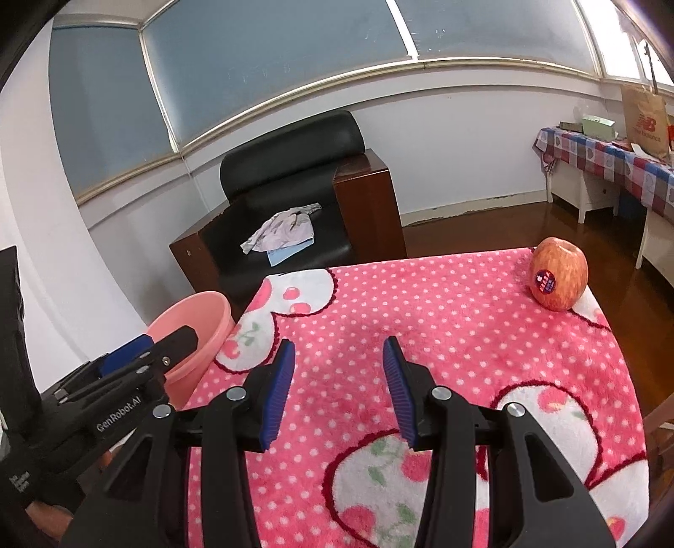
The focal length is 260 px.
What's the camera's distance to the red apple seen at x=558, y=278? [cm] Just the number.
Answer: 19.7
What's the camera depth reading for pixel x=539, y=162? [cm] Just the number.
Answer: 122.2
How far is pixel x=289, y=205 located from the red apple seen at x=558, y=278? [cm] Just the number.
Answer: 122.7
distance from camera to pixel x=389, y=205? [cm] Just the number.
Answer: 78.7
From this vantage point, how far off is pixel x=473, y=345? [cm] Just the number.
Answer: 23.8
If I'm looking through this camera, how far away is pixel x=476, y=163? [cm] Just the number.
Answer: 132.5
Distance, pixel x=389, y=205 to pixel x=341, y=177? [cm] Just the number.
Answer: 17.9
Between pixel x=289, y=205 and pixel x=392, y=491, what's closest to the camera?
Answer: pixel x=392, y=491
